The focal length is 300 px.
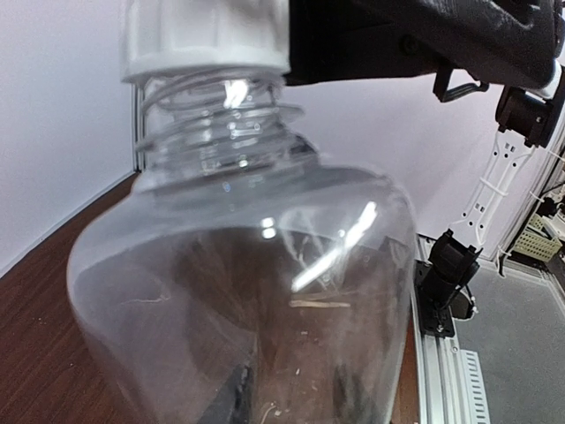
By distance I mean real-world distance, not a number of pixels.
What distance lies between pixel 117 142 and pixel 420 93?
0.713 meters

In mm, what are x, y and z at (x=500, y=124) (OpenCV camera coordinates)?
(311, -143, 350)

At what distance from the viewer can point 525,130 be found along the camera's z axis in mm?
319

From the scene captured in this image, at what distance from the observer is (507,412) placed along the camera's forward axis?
12.53 inches

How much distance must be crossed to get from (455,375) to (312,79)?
1.554 feet

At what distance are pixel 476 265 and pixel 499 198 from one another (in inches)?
4.77

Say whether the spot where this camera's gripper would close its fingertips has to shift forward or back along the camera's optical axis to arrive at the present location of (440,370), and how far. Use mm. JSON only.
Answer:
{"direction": "forward", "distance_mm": 293}

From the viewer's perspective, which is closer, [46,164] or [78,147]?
[46,164]

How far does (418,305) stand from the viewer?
49.8 cm

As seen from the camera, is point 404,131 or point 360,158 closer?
point 404,131

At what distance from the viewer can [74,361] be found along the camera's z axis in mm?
289

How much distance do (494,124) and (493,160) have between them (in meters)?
0.254

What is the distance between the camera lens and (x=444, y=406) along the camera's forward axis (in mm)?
332

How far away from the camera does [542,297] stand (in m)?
0.578

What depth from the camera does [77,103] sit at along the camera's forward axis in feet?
1.534

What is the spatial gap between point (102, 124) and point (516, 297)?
1063 mm

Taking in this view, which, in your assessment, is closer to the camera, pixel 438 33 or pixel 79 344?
pixel 438 33

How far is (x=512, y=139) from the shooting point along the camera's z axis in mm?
338

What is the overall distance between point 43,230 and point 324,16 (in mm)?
631

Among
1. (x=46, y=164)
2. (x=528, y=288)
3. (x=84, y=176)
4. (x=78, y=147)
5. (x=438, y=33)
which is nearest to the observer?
(x=438, y=33)

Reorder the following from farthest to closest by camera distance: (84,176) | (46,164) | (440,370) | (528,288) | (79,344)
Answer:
(528,288)
(84,176)
(46,164)
(440,370)
(79,344)

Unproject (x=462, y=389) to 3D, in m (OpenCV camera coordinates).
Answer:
(0.267, 0.260, 0.358)

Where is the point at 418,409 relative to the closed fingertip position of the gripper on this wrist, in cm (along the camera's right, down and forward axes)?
(17.7, 20.8, 23.6)

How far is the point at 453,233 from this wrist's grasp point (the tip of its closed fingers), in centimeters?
43.5

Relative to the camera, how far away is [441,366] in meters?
0.394

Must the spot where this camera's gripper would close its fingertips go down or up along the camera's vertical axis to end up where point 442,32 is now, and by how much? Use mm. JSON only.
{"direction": "up", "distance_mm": 84}

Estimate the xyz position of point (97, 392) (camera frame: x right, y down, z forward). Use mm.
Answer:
(-235, 208, 268)
